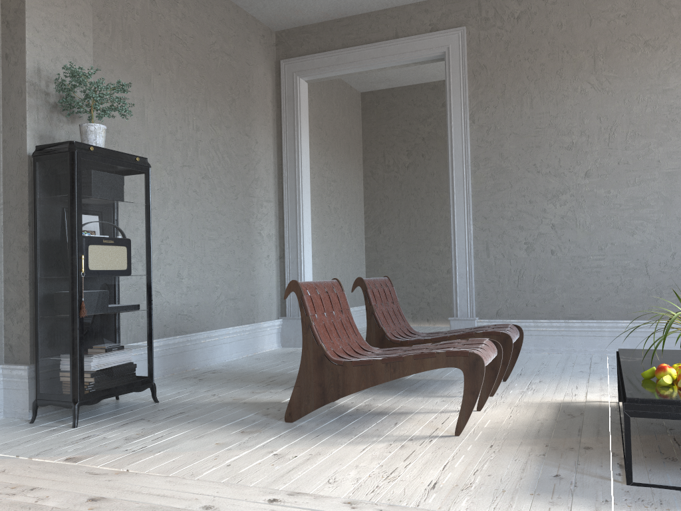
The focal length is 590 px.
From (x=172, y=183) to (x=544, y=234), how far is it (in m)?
3.15

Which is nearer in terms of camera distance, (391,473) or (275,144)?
(391,473)

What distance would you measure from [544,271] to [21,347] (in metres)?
3.95

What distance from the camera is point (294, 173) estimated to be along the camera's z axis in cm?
605

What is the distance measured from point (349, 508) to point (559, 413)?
1540 millimetres

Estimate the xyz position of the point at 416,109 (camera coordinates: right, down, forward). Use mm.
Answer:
(693, -1996, 8055)

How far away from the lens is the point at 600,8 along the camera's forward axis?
16.4 ft

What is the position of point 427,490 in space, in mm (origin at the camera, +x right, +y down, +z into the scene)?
(207, 793, 1988)

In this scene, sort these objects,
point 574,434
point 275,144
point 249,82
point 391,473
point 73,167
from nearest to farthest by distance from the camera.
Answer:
point 391,473, point 574,434, point 73,167, point 249,82, point 275,144

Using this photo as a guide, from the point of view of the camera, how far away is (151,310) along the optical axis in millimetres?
3506

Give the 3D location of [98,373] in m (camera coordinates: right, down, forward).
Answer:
(-1.42, 0.63, 3.12)

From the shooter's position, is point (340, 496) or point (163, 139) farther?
point (163, 139)

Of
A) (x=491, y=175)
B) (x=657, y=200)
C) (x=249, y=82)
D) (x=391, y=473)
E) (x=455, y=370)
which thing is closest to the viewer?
(x=391, y=473)

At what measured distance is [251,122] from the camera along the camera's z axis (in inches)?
225

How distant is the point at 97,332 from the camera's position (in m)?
3.12

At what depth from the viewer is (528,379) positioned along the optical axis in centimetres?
392

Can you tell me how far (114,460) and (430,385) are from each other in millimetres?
2017

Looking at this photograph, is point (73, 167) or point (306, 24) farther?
point (306, 24)

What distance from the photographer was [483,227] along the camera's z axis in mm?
5337

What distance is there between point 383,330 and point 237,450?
1.39 meters

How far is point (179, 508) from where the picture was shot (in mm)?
1891

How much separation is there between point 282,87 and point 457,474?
4.86 m

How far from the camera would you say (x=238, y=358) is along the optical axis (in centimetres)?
531
